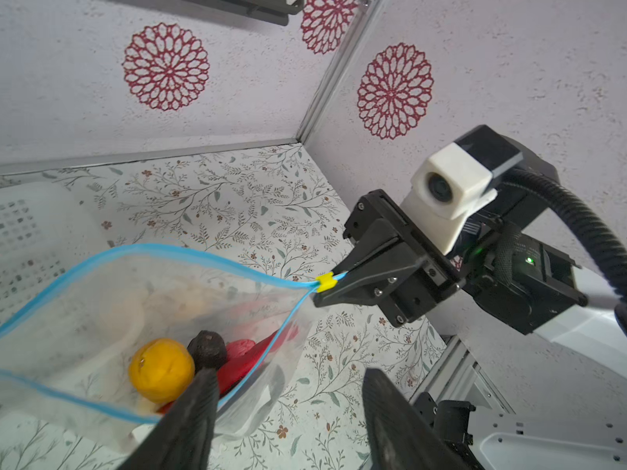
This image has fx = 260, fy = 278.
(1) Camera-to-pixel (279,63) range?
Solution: Approximately 65.8 cm.
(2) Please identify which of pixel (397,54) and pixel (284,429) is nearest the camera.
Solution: That would be pixel (284,429).
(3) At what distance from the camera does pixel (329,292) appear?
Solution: I'd estimate 18.8 cm.
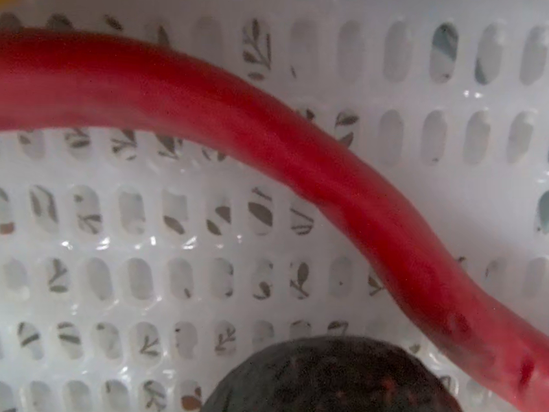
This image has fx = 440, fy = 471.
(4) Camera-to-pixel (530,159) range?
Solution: Approximately 9.5 cm.
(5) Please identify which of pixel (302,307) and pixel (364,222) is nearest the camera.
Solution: That would be pixel (364,222).
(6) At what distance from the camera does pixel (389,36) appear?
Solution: I'd estimate 8.9 cm.
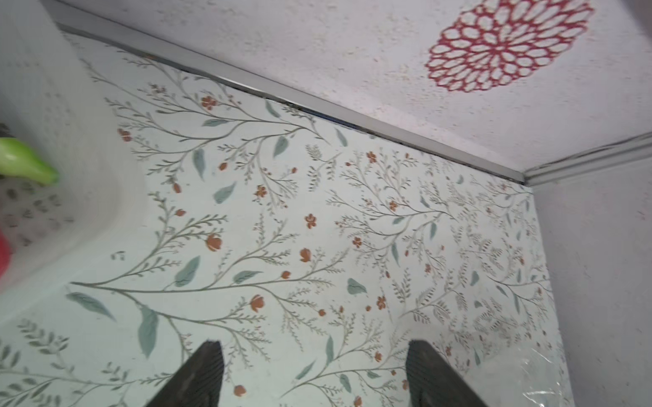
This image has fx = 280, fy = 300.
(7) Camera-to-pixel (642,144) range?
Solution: Approximately 56.9 cm.
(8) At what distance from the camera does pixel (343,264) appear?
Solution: I'd estimate 36.3 cm.
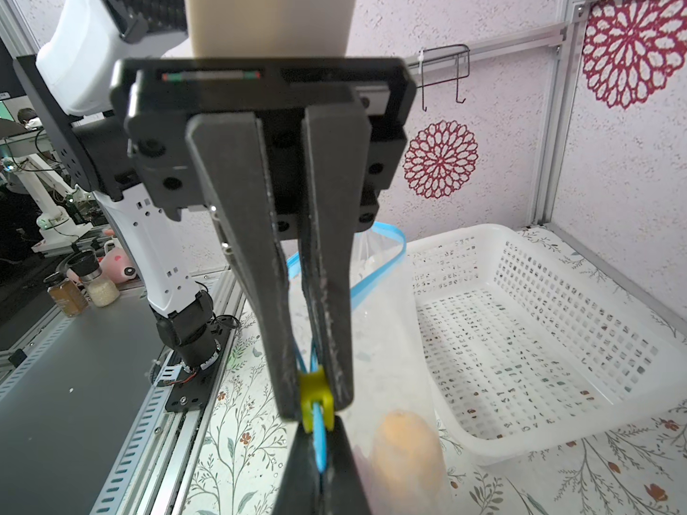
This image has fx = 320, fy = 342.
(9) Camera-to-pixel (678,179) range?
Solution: Approximately 50.6 cm.
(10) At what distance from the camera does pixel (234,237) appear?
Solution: I'd estimate 8.1 cm.
